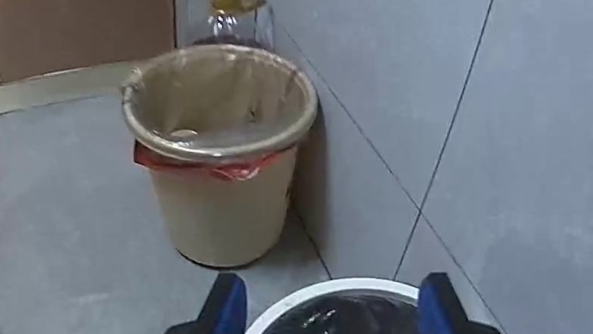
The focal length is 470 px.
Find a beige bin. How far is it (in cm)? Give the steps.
Pixel: (218, 117)
Edge pixels: (198, 45), (271, 246)
Apparent size = √((271 - 198)² + (246 - 45)²) = 214 px
Real size ≈ 34.7 cm
Depth = focal length · real size / apparent size = 470 · 34.7 / 214 = 76.2 cm
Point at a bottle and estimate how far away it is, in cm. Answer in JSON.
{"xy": [235, 17], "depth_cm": 77.0}
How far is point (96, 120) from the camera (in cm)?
98.6
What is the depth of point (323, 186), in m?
0.729
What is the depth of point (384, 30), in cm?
48.4
